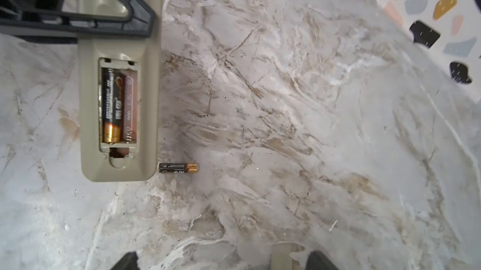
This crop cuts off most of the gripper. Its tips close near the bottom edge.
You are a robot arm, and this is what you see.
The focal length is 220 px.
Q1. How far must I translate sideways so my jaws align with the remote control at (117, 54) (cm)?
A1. left by 6.3 centimeters

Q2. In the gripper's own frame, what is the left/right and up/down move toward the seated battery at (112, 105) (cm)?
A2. left by 7.0 centimeters; up by 3.9 centimeters

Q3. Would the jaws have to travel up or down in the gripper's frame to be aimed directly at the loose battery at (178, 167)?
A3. down

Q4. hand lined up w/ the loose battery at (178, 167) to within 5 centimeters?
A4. no

